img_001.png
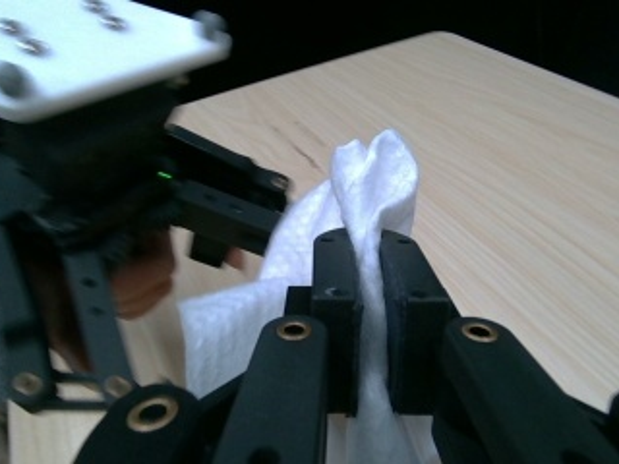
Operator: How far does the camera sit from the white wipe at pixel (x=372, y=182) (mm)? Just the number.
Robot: 129
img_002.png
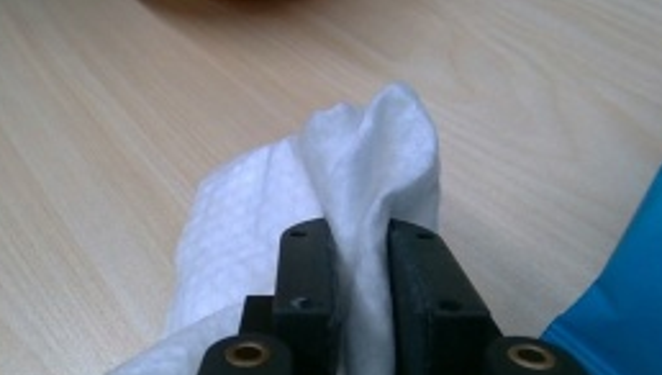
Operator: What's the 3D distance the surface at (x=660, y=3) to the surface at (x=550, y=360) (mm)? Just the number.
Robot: 181
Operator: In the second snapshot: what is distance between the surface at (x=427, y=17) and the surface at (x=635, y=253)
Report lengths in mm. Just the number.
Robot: 140
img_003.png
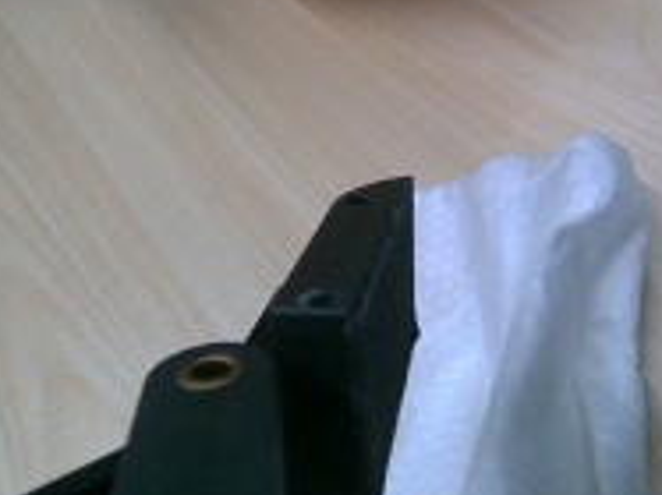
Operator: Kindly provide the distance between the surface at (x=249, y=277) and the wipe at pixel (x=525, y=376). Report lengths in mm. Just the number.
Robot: 83
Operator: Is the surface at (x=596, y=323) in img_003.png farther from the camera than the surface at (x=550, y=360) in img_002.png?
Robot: yes
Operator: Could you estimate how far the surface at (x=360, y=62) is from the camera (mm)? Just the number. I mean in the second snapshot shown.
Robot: 204
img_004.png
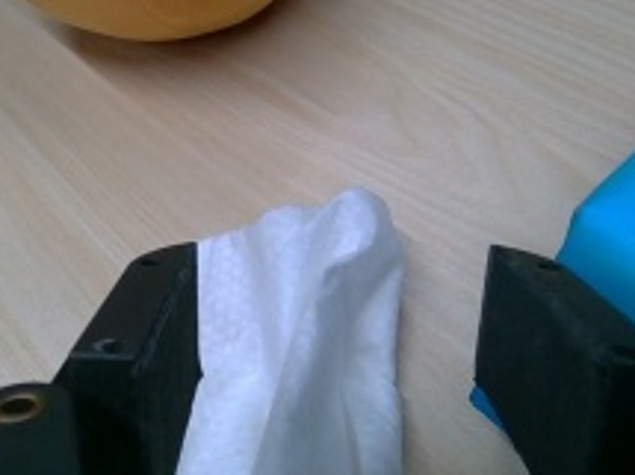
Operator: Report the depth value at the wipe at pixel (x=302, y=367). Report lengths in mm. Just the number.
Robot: 145
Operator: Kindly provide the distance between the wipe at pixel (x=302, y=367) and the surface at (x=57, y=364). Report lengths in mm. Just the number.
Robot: 75
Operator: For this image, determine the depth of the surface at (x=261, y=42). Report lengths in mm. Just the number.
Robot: 254
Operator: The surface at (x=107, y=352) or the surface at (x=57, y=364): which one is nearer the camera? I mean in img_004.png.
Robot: surface at (x=107, y=352)
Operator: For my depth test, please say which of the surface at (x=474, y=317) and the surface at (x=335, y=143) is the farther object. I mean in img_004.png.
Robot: surface at (x=335, y=143)
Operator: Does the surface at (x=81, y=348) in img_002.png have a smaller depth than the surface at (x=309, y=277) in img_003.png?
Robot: no
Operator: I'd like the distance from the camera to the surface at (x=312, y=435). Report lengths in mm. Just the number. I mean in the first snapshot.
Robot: 47
